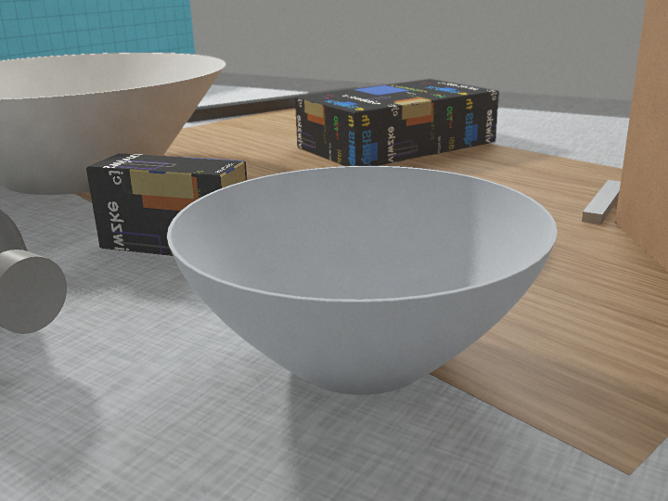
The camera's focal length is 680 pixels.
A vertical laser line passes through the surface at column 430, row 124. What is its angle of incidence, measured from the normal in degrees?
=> about 90 degrees
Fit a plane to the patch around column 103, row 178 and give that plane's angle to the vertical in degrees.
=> about 0 degrees
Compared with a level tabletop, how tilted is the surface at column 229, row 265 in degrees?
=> about 54 degrees
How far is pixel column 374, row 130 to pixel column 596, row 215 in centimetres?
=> about 18.0 cm
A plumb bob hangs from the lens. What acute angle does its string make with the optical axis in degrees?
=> about 68 degrees
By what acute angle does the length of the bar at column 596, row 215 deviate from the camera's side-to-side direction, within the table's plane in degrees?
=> about 58 degrees
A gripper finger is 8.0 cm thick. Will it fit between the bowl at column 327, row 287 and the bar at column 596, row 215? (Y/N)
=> Y
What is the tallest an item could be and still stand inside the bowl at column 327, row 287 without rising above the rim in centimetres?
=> about 5.1 cm
